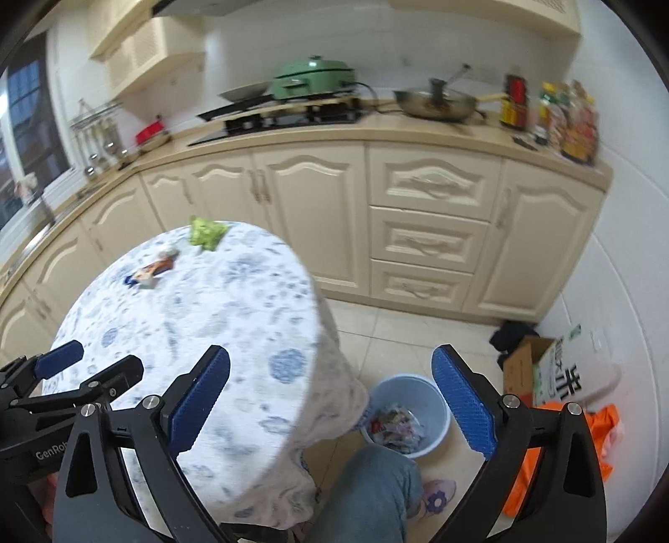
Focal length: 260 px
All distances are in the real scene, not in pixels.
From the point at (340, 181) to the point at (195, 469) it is 79.3 cm.
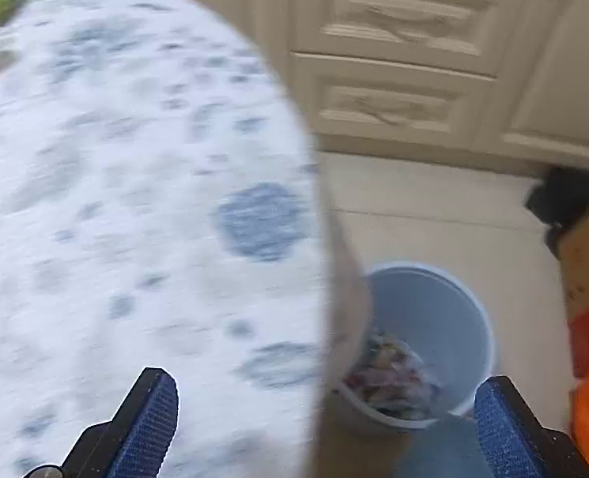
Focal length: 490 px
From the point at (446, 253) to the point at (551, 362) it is 33.0 cm.
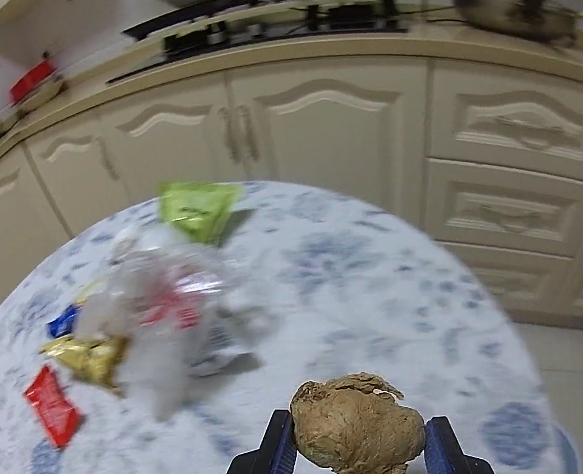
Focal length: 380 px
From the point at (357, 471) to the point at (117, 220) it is 40.4 cm.
